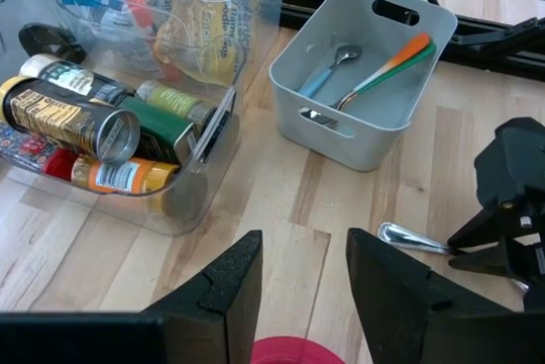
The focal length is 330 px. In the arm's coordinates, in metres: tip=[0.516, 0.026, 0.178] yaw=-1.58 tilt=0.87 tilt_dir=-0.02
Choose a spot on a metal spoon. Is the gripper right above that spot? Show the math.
Metal spoon: pixel (348, 51)
Spot straight below the gripper: (286, 321)
Error right in the image: about 0.084 m
Error up in the image: about 0.322 m
Image right, in the arm's axes = (cos(yaw), sin(yaw)) = (cos(-1.58), sin(-1.58)) = (-0.009, -1.000)
Image up, in the arm's axes = (-sin(yaw), cos(yaw)) = (1.000, -0.009)
Move = error right * image right + error up * image up = 0.084 * (-0.009, -1.000) + 0.322 * (1.000, -0.009) = (0.321, -0.087) m
Goal = tip + move = (0.516, 0.026) + (0.321, -0.087) = (0.837, -0.061) m
Distance to move = sqrt(0.321^2 + (-0.087)^2) = 0.333 m
Lined up (within 0.02 m)? 0.333 >= 0.02, so no
